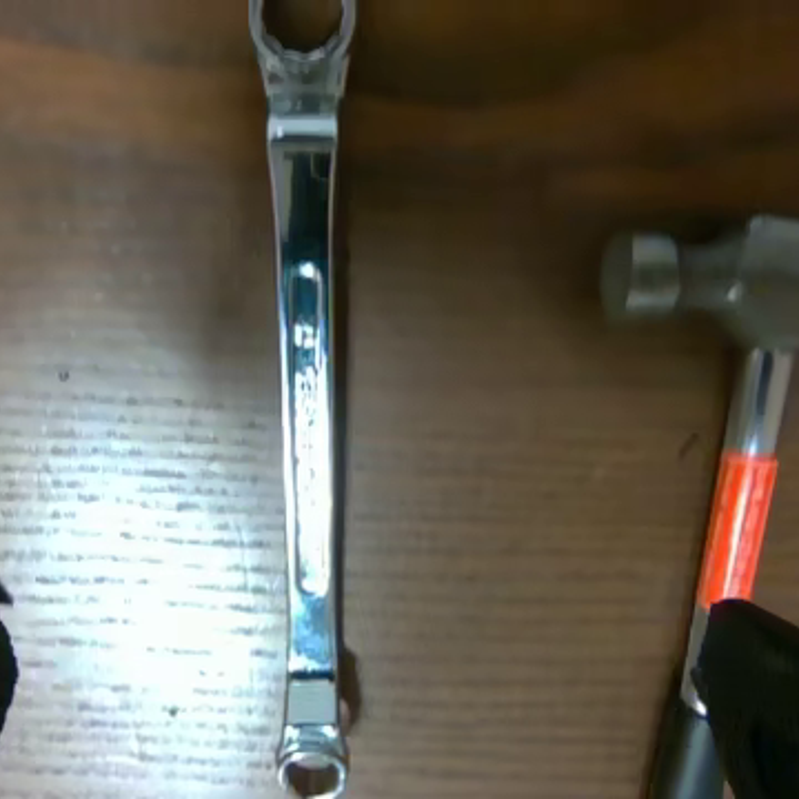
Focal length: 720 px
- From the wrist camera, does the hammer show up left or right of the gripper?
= right
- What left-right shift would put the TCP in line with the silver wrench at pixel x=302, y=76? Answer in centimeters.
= left 0.8
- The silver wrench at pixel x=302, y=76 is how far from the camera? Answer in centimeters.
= 12.1
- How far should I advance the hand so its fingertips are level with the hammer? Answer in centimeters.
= 5.0
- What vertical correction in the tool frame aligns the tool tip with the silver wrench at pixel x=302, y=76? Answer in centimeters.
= up 7.0
